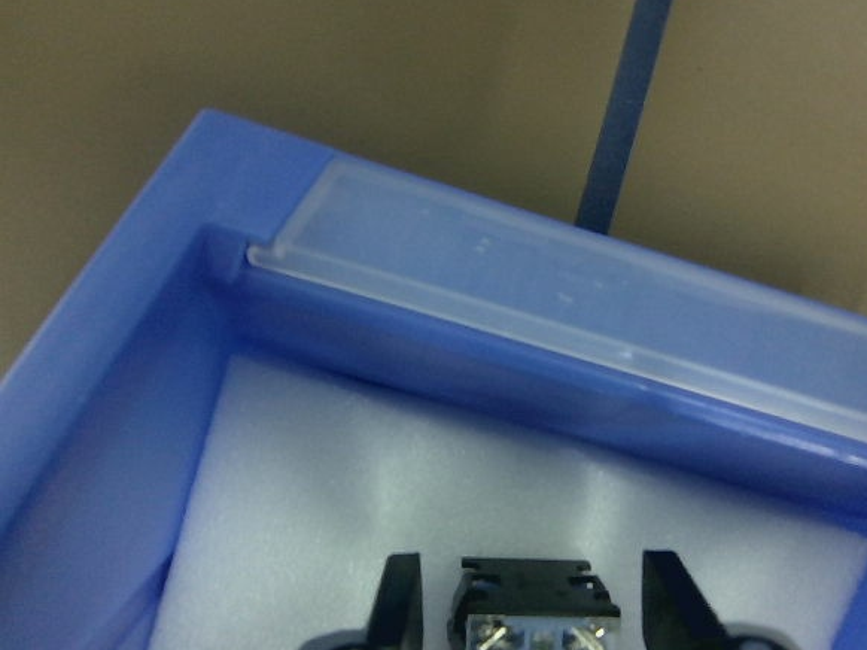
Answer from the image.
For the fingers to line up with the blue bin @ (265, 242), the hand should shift 2.0 inches left.
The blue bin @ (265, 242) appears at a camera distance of 5.0 inches.
